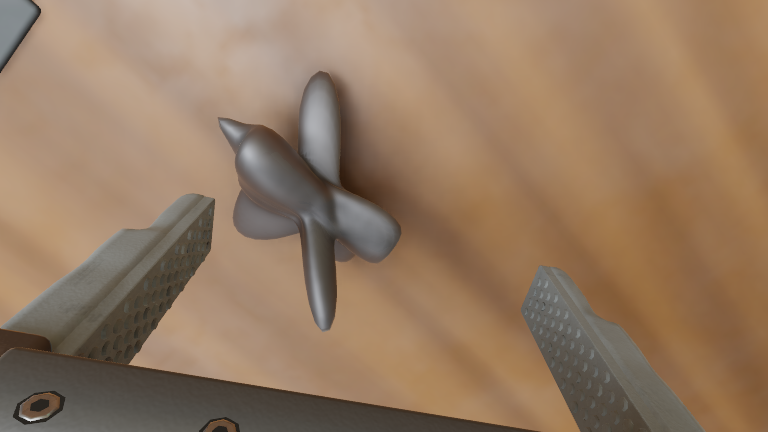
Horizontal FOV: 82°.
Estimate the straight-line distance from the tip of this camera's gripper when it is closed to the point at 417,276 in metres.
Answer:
0.080

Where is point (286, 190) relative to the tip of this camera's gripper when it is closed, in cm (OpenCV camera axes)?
(-3.3, -2.3, 0.7)

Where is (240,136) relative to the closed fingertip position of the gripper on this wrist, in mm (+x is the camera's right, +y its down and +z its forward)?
(-48, -42, 4)

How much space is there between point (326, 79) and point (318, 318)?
0.306ft

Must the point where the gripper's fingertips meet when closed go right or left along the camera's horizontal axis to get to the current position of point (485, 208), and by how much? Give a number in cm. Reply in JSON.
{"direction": "right", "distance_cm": 5.1}

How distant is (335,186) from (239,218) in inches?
1.86

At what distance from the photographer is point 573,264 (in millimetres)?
227

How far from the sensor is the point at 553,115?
0.195m

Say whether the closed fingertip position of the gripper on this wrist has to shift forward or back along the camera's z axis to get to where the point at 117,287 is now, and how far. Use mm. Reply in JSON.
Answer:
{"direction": "back", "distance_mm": 59}

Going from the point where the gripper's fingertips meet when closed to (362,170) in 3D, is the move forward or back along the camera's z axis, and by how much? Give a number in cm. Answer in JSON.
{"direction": "forward", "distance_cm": 5.2}

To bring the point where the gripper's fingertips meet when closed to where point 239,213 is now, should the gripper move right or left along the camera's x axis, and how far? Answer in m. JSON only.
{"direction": "left", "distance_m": 0.060}

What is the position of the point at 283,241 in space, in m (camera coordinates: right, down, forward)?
(-0.049, 0.013, 0.218)

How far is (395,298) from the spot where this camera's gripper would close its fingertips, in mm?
86

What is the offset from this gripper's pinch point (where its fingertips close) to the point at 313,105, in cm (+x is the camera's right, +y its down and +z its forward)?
(-2.5, -5.8, 2.2)

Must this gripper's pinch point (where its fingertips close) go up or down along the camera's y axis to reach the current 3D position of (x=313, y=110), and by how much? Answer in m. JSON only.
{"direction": "up", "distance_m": 0.056}

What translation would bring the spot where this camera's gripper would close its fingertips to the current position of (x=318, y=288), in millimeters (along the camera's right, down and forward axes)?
(-23, 13, 16)

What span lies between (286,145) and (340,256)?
2.60 inches

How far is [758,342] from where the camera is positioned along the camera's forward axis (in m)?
0.250

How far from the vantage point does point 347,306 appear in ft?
0.769

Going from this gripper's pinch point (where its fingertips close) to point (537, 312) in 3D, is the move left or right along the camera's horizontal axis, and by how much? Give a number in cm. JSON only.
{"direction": "right", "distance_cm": 5.4}
